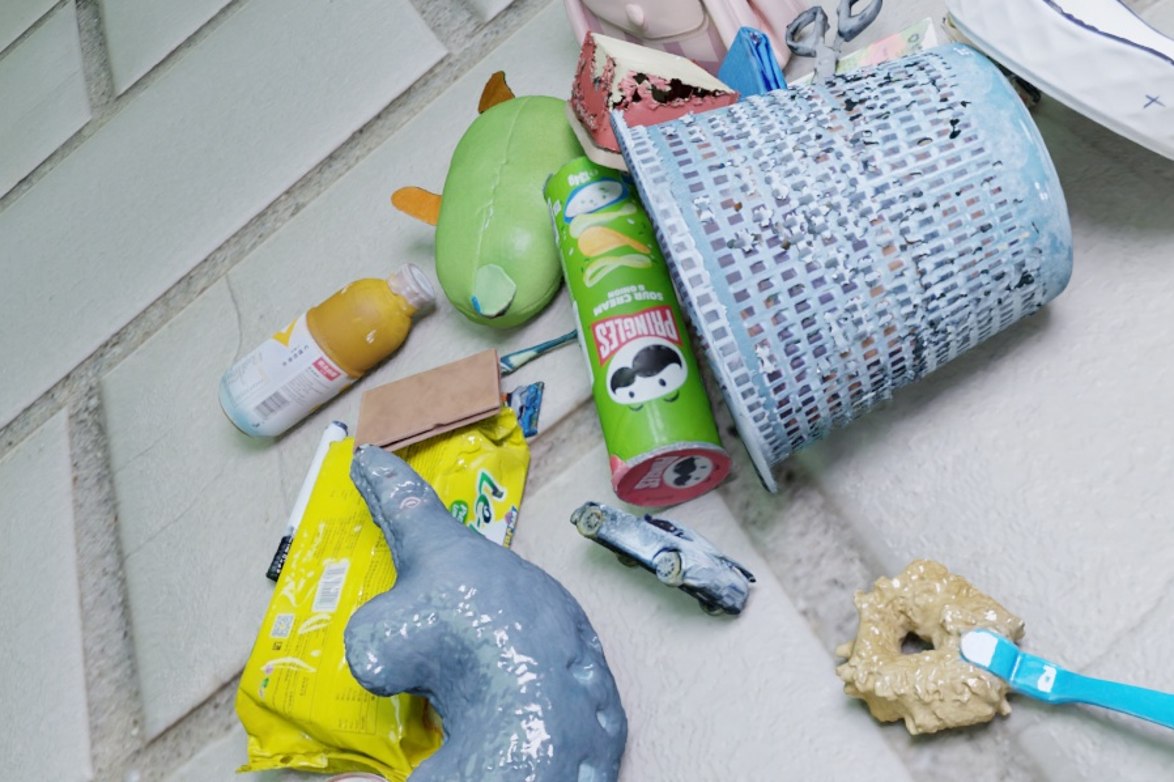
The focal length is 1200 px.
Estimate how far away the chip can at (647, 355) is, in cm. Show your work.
Opposite edges: (572, 160), (680, 503)
Physical size across the view ≈ 22.9 cm
Size in pixels = √((680 - 572)² + (503 - 160)²) = 360 px
Distance from the camera = focal length · physical size / size in pixels = 1200 · 22.9 / 360 = 76.3 cm
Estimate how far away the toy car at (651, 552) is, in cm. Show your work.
Opposite edges: (582, 504), (747, 600)
Physical size across the view ≈ 10.9 cm
Size in pixels = √((747 - 582)² + (600 - 504)²) = 191 px
Distance from the camera = focal length · physical size / size in pixels = 1200 · 10.9 / 191 = 68.5 cm
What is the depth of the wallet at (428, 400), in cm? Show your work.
Opposite edges: (355, 430), (500, 381)
Physical size across the view ≈ 10.4 cm
Size in pixels = √((500 - 355)² + (430 - 381)²) = 153 px
Distance from the camera = focal length · physical size / size in pixels = 1200 · 10.4 / 153 = 81.6 cm
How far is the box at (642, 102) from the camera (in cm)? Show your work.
Opposite edges: (578, 56), (737, 100)
Physical size across the view ≈ 11.1 cm
Size in pixels = √((737 - 578)² + (100 - 56)²) = 165 px
Distance from the camera = focal length · physical size / size in pixels = 1200 · 11.1 / 165 = 80.7 cm
